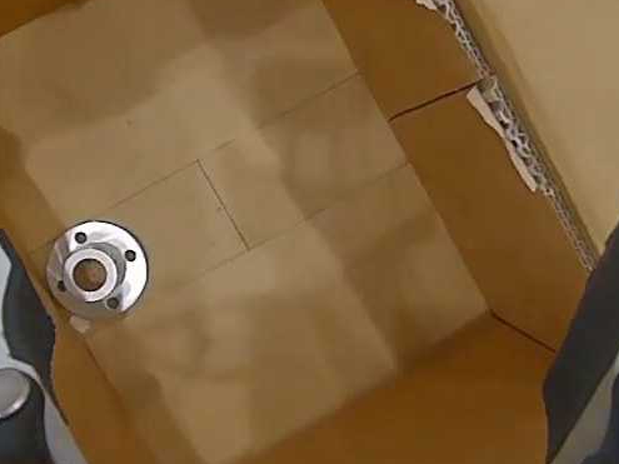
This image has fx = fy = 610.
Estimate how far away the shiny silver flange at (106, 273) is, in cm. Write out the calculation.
Actual span ≈ 5.6 cm
Opposite edges: (50, 253), (144, 288)
Apparent span = sqrt((144 - 50)^2 + (288 - 253)^2) = 100 px
Distance = focal length * actual span / apparent span = 610 * 5.6 / 100 = 34.2 cm
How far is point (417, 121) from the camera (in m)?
0.323
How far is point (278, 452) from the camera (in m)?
0.361
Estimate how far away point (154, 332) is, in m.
0.359
